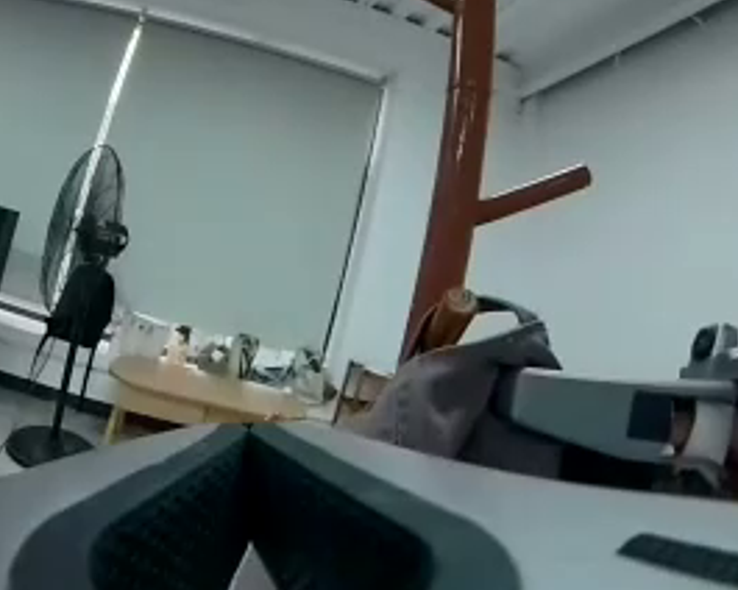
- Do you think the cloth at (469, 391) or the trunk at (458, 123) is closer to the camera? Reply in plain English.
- That would be the cloth.
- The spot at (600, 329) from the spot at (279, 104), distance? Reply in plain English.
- Around 2.30 m, point to point.
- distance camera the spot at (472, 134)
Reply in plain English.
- It's about 0.29 m away.
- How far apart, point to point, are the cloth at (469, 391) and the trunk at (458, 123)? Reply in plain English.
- Around 0.19 m, point to point.
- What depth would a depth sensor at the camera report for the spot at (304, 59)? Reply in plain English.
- Roughly 2.52 m from the viewpoint.
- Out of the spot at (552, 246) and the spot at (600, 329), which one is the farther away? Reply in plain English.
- The spot at (552, 246) is further.
